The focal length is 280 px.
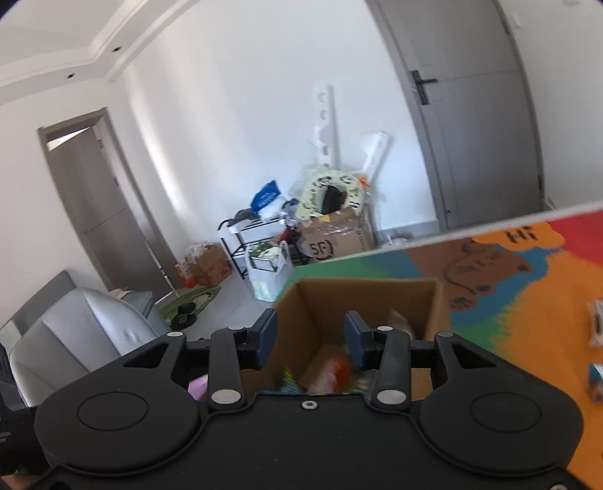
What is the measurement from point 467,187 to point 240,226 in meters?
1.657

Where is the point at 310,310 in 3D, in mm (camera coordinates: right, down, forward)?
(1, 69, 313)

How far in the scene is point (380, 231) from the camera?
1980mm

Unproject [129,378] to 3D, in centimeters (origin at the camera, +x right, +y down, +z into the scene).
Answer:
(-4.6, 3.3, 5.5)

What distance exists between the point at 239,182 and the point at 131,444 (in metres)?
2.215

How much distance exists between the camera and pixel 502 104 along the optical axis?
128.6 cm

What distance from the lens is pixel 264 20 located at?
4.671 feet

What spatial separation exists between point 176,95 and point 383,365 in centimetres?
246.6

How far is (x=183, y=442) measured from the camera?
4.0 cm

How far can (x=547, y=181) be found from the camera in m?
1.334

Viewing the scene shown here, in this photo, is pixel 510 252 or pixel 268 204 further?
pixel 268 204

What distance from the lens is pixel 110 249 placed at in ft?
6.785

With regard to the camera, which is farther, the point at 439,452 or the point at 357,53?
the point at 357,53

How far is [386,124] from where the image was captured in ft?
5.241

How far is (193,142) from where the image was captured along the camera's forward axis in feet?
6.715

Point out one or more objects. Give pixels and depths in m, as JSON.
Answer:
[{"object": "box", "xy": [362, 302], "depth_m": 0.271}, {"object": "mat", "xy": [528, 302], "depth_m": 0.260}, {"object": "grey sofa", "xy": [83, 332], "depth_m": 0.587}]

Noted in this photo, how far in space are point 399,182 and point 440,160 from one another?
315 millimetres

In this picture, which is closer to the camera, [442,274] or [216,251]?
[442,274]
